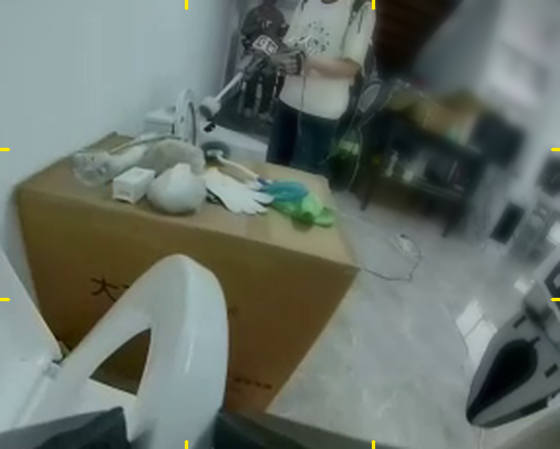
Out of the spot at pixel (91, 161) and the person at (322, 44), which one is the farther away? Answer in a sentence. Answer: Depth comparison of the spot at pixel (91, 161) and the person at (322, 44): the farther is the person at (322, 44).
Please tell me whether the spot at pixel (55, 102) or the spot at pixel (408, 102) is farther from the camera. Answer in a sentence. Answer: Given the spot at pixel (55, 102) and the spot at pixel (408, 102), the farther one from the lens is the spot at pixel (408, 102).
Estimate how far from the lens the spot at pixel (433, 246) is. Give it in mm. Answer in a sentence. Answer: The depth at the spot at pixel (433, 246) is 2665 mm.
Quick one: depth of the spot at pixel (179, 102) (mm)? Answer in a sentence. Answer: By my estimate, the spot at pixel (179, 102) is 1101 mm from the camera.
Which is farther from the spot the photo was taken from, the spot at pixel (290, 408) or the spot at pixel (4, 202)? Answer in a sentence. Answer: For the spot at pixel (290, 408) versus the spot at pixel (4, 202), the deeper object is the spot at pixel (290, 408).
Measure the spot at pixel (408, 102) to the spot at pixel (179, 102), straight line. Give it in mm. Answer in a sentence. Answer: The distance separating the spot at pixel (408, 102) and the spot at pixel (179, 102) is roughly 2474 mm.
